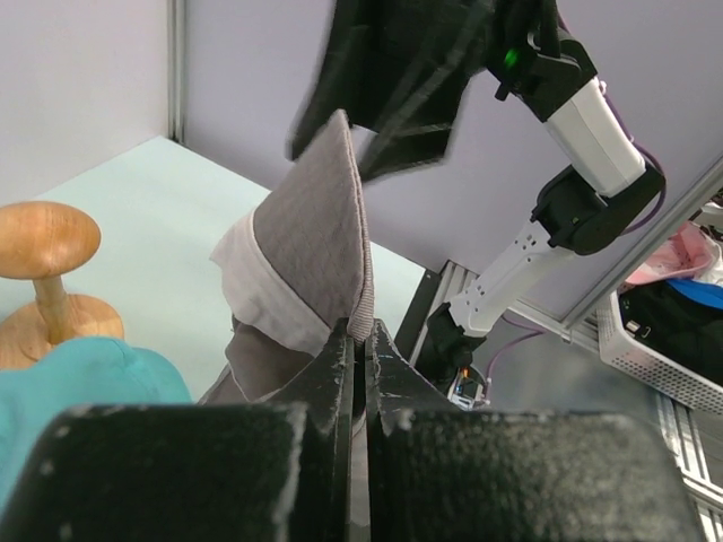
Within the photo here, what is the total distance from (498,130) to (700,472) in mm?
734

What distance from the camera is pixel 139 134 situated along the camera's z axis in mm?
975

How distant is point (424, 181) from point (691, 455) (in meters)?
0.738

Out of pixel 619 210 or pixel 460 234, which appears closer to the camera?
pixel 619 210

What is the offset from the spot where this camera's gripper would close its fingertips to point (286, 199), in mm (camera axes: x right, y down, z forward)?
(-29, -47, 20)

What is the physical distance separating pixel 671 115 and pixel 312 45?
635 millimetres

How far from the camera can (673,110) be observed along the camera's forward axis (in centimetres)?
68.3

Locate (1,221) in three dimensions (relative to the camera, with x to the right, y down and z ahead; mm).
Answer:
(-385, -56, 463)

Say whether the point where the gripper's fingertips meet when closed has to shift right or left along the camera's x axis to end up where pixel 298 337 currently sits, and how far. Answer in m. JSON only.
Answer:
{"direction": "left", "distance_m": 0.024}

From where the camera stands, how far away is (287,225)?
0.167 meters

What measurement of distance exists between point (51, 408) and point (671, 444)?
992mm

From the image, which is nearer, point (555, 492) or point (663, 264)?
point (555, 492)

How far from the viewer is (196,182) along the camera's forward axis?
95.7 centimetres

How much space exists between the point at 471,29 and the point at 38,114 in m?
0.787

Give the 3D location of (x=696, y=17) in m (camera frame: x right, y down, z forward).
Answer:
(0.462, -0.359, 0.613)

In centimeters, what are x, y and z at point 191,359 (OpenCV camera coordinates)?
(-26.6, 13.0, 67.2)

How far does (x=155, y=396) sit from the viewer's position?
0.417 meters

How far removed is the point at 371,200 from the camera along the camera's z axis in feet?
3.257

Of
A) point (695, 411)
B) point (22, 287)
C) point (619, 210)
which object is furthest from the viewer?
point (695, 411)

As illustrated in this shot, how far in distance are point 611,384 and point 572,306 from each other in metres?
0.177

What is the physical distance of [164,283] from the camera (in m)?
0.750

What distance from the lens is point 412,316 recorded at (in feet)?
2.888

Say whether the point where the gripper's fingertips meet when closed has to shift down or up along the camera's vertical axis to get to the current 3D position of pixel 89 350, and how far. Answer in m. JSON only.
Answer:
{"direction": "down", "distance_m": 0.051}

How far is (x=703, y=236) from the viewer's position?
958 millimetres

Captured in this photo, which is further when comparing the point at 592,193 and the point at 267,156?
the point at 267,156

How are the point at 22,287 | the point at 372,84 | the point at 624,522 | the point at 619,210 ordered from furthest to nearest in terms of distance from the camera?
the point at 22,287 > the point at 619,210 > the point at 372,84 > the point at 624,522

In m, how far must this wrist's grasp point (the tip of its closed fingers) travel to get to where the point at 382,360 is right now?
0.047
